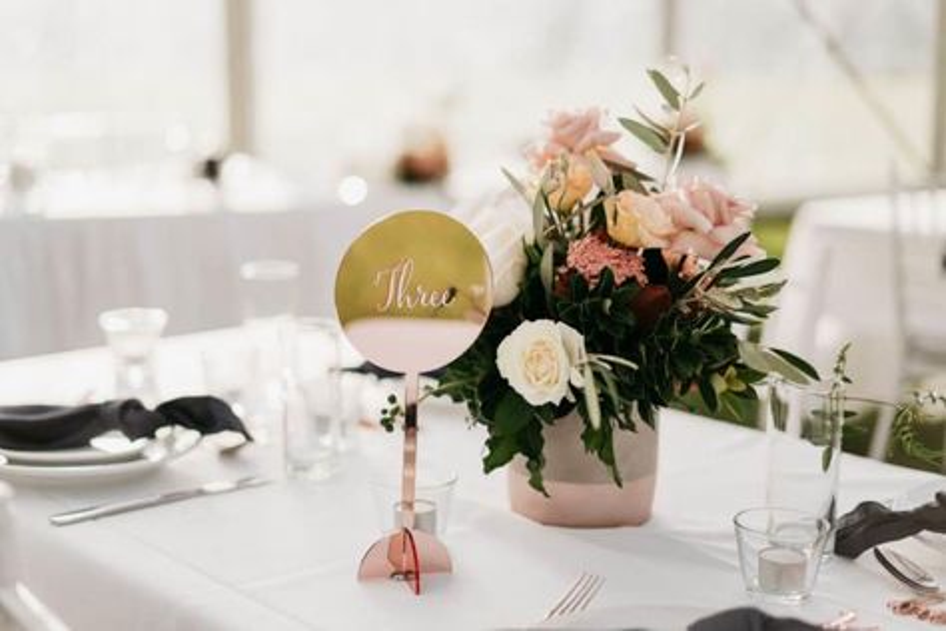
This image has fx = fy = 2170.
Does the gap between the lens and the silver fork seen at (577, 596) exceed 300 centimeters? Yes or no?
no
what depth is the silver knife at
approximately 175 centimeters
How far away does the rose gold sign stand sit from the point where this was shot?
approximately 161 centimeters
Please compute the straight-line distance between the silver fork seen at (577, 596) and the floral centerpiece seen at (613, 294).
approximately 22 centimeters
